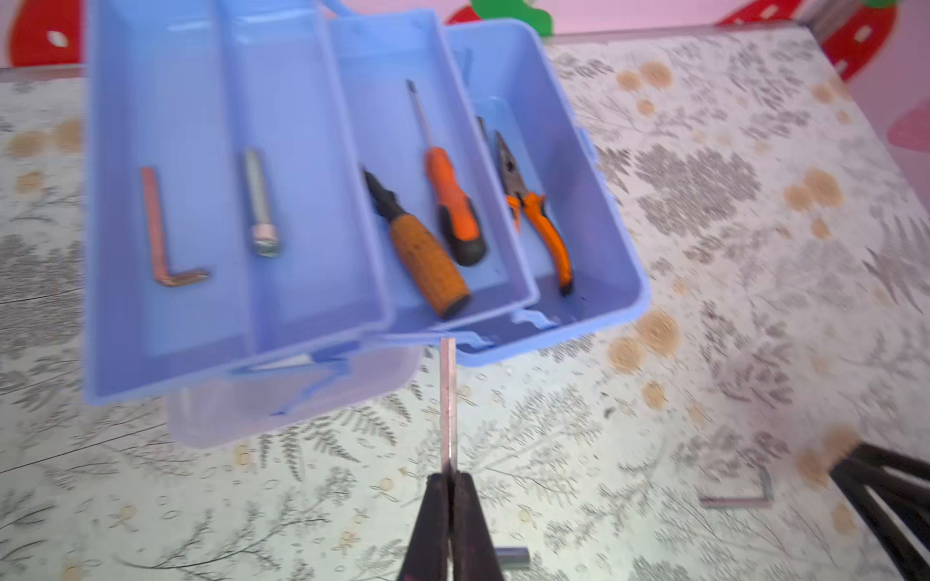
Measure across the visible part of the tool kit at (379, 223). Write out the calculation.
True size ≈ 30.8 cm
Endpoints: (88, 223), (621, 223)
Size in pixels = 621 − 88 = 533 px
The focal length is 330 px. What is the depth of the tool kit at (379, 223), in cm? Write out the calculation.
Distance = focal length × true size / size in pixels = 330 × 30.8 / 533 = 19.1 cm
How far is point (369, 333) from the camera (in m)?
0.146
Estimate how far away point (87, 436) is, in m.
0.237
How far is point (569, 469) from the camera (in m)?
0.260
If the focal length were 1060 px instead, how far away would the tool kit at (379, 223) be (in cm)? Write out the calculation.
Distance = focal length × true size / size in pixels = 1060 × 30.8 / 533 = 61.3 cm
